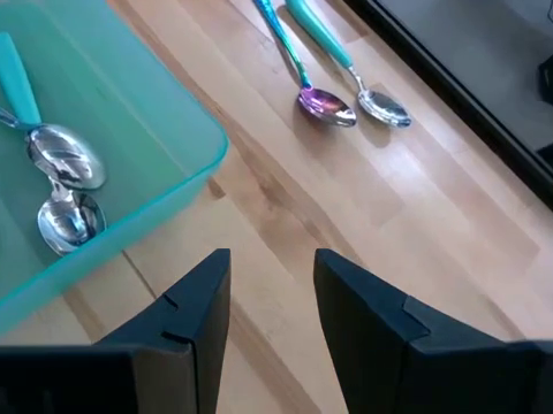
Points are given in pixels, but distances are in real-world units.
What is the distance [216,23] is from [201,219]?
209 mm

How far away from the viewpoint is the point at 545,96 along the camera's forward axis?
6.623 ft

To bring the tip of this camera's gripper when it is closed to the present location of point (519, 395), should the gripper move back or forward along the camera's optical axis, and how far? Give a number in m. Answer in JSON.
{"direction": "back", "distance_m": 0.070}

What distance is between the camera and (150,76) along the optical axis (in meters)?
0.311

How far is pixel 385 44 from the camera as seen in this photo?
1.402 feet

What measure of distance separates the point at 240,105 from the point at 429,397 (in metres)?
0.302

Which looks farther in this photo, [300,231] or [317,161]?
[317,161]

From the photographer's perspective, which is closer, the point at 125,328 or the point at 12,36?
the point at 125,328

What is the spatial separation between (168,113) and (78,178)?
0.305 ft

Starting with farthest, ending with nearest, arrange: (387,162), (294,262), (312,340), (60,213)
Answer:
(387,162)
(294,262)
(312,340)
(60,213)

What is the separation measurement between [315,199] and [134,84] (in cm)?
17.8

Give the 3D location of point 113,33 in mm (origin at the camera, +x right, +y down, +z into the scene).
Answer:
(-144, -153, 318)

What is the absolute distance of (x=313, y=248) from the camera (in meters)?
0.292

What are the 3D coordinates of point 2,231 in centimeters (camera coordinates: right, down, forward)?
(-17.4, 1.6, 22.4)

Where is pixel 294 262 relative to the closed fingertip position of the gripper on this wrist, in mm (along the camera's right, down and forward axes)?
(11, 23, 172)

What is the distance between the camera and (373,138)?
1.183 ft

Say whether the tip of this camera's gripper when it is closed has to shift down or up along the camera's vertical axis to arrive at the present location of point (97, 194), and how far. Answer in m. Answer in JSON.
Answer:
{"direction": "up", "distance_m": 0.027}

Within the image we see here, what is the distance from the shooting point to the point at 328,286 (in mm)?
92

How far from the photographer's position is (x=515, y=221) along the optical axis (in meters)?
0.371

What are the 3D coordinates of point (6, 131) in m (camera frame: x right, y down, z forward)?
(-0.192, -0.054, 0.250)

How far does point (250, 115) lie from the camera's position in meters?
0.327

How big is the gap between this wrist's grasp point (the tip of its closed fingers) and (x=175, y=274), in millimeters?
159

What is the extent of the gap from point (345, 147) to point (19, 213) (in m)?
0.263

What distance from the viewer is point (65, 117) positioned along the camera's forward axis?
27.0 centimetres

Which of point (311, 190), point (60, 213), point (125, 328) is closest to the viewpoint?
point (125, 328)

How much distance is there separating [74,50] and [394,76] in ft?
1.029

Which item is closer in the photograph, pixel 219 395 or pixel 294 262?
pixel 219 395
